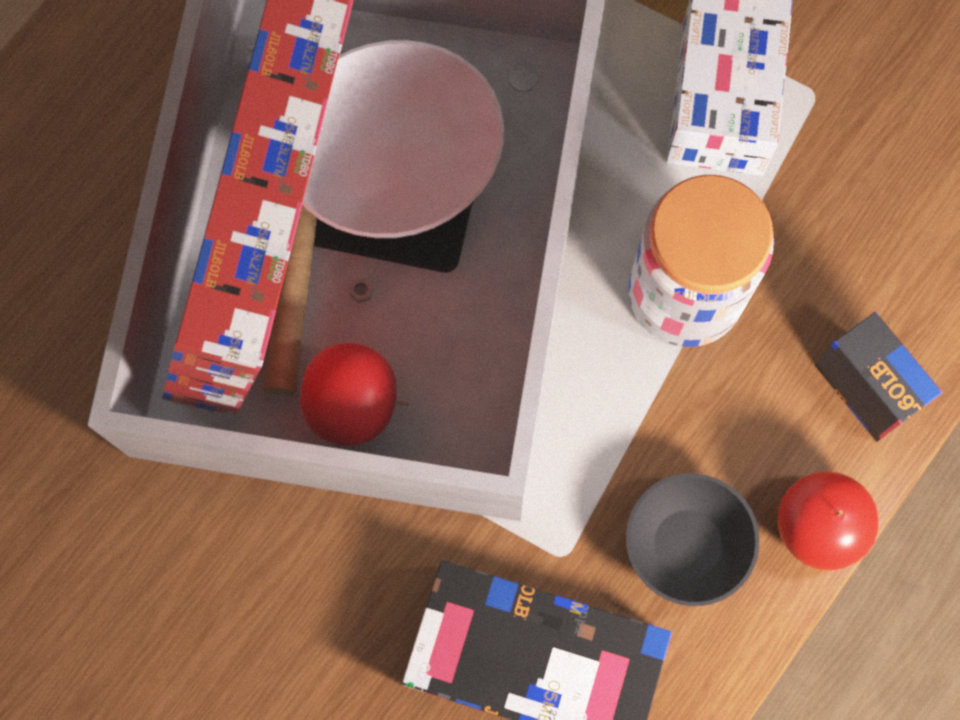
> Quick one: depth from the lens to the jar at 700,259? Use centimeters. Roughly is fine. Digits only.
103
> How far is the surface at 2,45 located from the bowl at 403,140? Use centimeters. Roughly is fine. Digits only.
123
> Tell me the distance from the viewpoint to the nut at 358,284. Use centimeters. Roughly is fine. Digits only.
118
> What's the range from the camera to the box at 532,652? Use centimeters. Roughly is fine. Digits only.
108
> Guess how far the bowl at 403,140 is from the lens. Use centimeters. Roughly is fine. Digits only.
119
